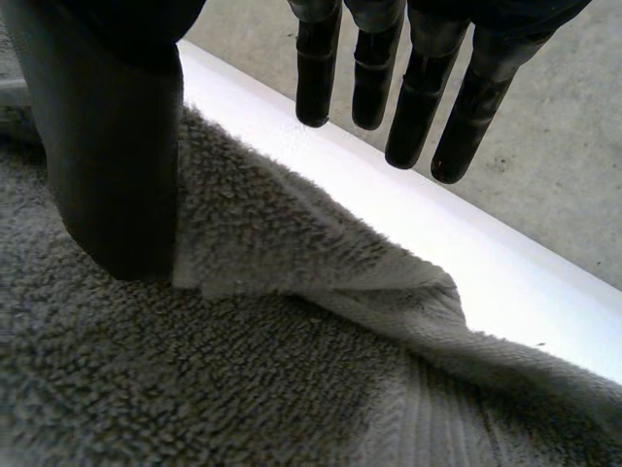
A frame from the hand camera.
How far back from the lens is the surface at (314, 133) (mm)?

Looks like 588 millimetres.

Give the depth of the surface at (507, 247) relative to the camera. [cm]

Looks like 50.9 centimetres.

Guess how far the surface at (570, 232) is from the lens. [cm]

I'd say 54.5 centimetres.

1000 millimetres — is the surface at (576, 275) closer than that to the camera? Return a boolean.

true

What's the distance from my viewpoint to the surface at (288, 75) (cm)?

Roughly 70.0 centimetres.

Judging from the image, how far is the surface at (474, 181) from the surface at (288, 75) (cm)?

Close to 37.7 centimetres.

